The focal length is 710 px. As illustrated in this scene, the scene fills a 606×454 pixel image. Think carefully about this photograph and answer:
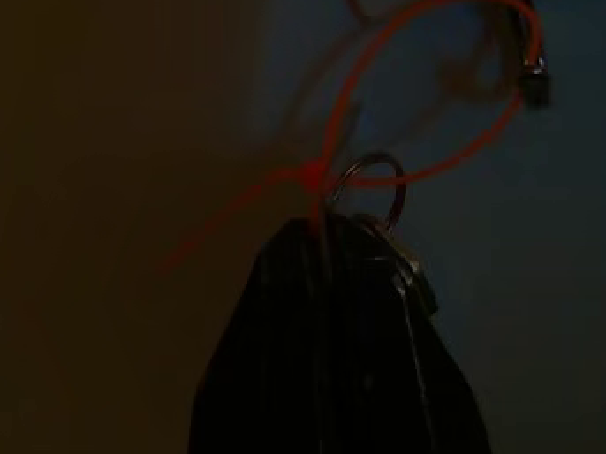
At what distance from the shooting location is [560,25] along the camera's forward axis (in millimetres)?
106

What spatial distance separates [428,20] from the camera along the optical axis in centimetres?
11.1

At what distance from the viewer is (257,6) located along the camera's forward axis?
11.7 cm

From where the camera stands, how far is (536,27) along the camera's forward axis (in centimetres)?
10.7

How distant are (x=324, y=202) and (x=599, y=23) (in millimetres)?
55

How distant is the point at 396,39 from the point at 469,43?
0.037 ft

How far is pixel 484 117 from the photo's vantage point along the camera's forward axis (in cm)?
11.8

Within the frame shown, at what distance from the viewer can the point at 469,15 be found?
10.8 centimetres

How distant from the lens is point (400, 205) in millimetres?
129

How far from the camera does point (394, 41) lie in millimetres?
114

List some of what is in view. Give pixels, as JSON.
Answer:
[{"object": "metal ring", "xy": [366, 196]}]

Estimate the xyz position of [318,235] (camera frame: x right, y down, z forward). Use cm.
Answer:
(0.2, 0.1, 10.1)

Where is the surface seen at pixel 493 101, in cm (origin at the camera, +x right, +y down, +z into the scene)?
(3.1, -2.1, 11.6)
